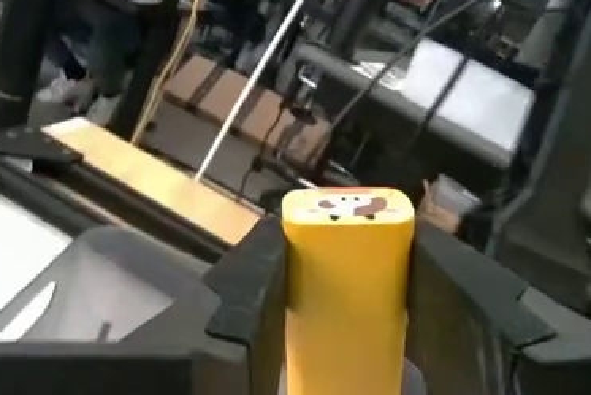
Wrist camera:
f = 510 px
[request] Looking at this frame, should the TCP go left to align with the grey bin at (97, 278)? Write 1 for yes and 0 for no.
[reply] 1
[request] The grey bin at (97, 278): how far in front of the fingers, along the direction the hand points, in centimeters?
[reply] Approx. 13.9 centimeters
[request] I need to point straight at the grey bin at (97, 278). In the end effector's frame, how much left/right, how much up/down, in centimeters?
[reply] Left by 11.1 centimeters, down by 10.2 centimeters
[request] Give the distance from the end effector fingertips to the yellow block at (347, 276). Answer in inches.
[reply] Approx. 0.6 inches
